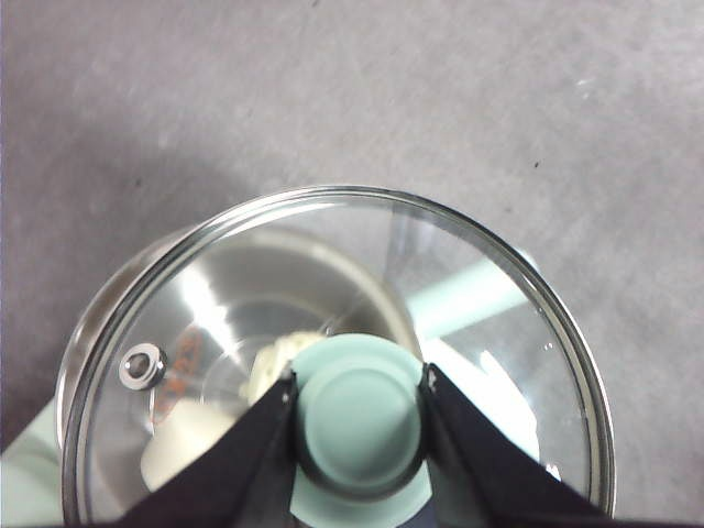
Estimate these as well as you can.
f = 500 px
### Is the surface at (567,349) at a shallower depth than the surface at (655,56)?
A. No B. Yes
B

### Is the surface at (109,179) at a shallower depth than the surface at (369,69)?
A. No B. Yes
B

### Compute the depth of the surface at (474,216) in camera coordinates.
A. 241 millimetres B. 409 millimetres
B

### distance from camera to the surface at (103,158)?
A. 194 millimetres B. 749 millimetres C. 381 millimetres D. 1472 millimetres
C

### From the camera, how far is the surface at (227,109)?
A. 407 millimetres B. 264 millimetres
A

